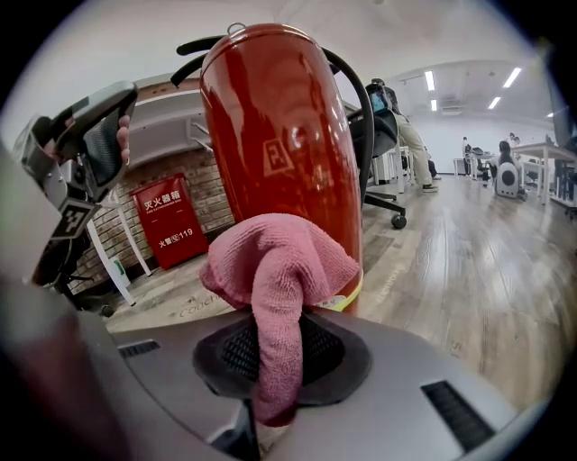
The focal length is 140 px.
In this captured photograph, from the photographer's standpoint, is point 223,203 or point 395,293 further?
point 223,203

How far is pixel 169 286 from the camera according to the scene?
48.5 cm

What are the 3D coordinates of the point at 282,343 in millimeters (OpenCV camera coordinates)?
(-2, 64, 68)

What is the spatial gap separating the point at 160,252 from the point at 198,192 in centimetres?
48.6

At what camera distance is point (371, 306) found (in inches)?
8.93

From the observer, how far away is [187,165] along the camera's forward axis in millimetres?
779

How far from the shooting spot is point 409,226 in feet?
1.619

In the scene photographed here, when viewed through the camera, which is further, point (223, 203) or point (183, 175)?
point (223, 203)

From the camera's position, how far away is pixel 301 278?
75mm

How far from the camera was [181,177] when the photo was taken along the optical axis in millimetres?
647

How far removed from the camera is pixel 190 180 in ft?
2.673

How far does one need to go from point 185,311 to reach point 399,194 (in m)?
1.887

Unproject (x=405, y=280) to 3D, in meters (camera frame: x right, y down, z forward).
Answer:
(0.279, 0.109, 0.253)

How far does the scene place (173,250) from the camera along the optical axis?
26.57 inches

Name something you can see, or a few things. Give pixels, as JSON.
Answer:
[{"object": "single red fire extinguisher", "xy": [280, 136]}]

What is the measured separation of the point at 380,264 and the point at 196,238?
0.918 meters

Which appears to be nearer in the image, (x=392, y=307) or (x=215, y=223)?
(x=392, y=307)

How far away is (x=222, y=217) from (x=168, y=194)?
1.403 ft
